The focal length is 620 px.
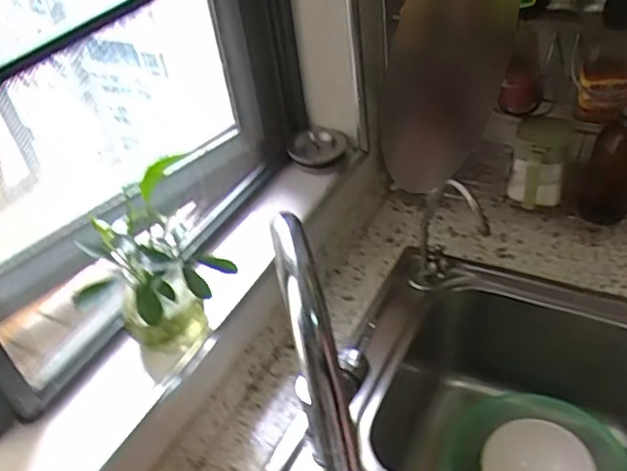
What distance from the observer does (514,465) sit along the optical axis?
0.764 meters

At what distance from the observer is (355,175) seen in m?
0.907

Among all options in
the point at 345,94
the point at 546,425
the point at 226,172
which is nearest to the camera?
the point at 546,425

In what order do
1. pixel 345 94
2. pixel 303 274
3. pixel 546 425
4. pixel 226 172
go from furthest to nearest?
pixel 226 172 → pixel 345 94 → pixel 546 425 → pixel 303 274

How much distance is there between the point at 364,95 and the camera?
0.872 metres

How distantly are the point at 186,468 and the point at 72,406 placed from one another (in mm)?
135

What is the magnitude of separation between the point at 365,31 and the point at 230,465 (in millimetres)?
560

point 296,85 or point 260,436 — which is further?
point 296,85

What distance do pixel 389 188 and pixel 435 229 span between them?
105 mm

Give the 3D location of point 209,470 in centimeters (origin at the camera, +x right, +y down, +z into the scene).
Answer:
(-11.1, 25.0, 65.7)

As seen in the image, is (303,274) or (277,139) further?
(277,139)

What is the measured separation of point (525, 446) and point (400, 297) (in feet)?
0.793

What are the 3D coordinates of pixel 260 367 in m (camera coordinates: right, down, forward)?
(-0.063, 0.156, 0.732)

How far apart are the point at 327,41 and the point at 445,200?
11.71 inches

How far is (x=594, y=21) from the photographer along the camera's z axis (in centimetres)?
73.1

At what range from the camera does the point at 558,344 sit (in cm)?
84.8

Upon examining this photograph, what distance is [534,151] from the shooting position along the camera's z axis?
0.839 metres

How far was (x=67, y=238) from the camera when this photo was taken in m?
0.759

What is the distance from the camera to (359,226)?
926 millimetres

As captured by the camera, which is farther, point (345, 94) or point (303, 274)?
point (345, 94)

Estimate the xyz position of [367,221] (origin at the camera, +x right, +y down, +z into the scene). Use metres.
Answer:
(0.083, -0.021, 0.938)

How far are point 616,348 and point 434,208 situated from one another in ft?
1.014

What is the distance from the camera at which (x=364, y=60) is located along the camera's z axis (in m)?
0.848
